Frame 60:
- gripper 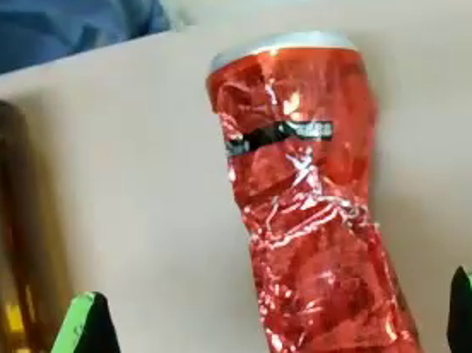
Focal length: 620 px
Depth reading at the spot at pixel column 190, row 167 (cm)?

About 22.8 centimeters.

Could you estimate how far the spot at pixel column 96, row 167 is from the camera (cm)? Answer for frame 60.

About 23.7 centimeters.

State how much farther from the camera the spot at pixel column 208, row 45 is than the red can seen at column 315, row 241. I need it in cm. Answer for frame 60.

About 5.1 centimeters.

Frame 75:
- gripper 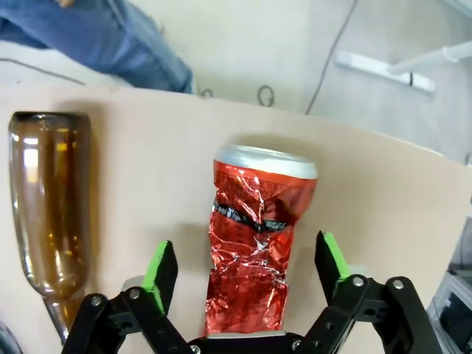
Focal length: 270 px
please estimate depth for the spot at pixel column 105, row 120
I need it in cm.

About 15.1 centimeters.

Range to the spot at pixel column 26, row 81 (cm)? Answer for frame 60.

About 24.6 centimeters.

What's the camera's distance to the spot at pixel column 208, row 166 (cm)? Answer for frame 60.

About 22.7 centimeters.

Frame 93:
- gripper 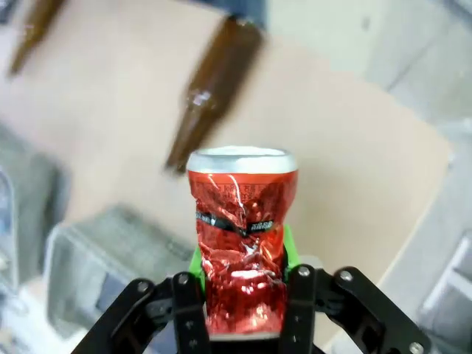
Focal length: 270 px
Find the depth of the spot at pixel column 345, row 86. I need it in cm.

About 28.0 centimeters.

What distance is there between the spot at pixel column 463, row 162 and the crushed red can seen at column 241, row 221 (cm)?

About 144.2 centimeters.

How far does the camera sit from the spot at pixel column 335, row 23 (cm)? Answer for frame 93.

About 106.3 centimeters.

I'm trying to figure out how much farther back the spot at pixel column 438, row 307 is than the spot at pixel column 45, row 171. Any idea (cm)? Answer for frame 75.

About 82.6 centimeters.

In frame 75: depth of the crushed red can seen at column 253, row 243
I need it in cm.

About 11.6 centimeters.

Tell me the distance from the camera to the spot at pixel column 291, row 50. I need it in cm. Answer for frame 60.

About 17.4 centimeters.

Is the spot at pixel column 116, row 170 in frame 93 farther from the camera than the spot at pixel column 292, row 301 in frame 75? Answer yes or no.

Yes.

